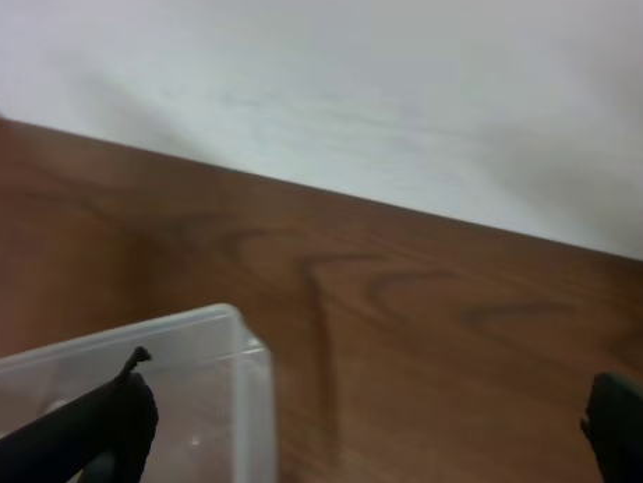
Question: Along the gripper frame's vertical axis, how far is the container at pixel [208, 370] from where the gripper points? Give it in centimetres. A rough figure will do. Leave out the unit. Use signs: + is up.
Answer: -26

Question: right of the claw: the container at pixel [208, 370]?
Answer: no

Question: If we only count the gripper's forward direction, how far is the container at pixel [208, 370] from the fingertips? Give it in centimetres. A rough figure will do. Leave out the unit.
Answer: 32

